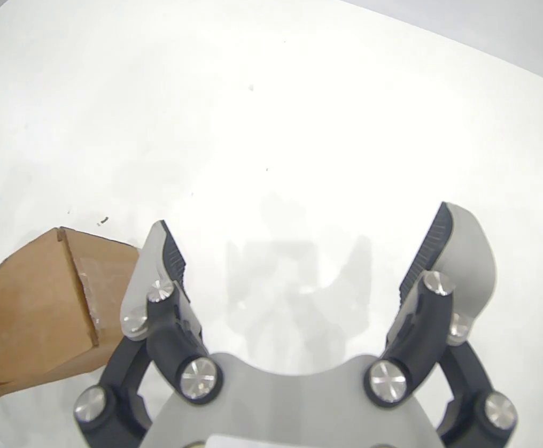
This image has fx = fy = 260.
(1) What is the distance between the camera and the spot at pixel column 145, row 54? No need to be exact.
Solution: approximately 0.32 m
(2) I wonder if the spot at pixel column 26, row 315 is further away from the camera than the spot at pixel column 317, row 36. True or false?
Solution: false
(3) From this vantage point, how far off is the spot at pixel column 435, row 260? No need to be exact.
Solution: approximately 0.08 m
